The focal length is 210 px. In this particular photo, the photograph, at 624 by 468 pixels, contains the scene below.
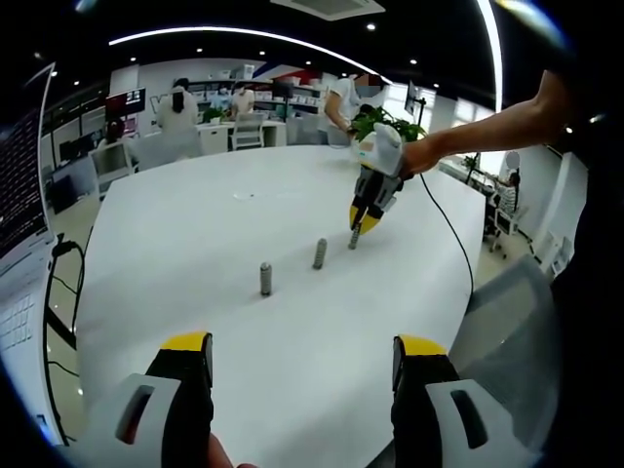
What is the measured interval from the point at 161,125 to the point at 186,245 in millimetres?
2309

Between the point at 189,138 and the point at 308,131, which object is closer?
the point at 189,138

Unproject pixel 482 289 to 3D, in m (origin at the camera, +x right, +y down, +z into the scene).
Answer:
(0.381, 0.099, 0.321)

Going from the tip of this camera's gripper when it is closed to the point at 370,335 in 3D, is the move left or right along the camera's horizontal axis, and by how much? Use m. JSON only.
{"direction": "right", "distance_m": 0.083}

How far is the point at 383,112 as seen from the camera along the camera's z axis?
76.6cm

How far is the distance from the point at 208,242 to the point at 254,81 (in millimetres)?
5957

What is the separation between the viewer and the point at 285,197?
0.571 metres

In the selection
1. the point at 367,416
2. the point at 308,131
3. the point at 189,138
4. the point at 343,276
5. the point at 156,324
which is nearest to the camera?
the point at 367,416

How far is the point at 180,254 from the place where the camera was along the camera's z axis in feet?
1.098

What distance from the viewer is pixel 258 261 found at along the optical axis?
35.0 centimetres

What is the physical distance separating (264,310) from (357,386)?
160mm

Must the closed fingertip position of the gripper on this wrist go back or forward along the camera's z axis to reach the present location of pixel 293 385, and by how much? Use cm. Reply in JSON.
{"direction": "forward", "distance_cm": 7.7}

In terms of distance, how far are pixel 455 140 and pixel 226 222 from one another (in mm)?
493

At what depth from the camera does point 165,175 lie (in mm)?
673

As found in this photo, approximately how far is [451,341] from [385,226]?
0.335 metres

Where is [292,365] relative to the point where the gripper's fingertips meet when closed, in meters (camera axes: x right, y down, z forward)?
(-0.020, 0.086, 0.099)

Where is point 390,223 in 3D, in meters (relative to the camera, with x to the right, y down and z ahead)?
(0.227, -0.054, 0.528)

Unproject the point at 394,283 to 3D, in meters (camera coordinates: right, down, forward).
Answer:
(0.158, 0.072, 0.346)

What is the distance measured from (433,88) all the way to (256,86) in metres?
4.959

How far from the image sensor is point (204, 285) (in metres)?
0.290

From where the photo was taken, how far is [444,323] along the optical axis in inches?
10.85

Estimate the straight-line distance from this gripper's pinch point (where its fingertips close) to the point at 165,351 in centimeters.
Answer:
8.5

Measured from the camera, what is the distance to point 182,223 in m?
0.414

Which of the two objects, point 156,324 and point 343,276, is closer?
point 156,324

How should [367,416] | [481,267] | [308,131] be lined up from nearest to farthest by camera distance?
1. [367,416]
2. [481,267]
3. [308,131]

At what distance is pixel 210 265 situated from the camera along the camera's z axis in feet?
1.067
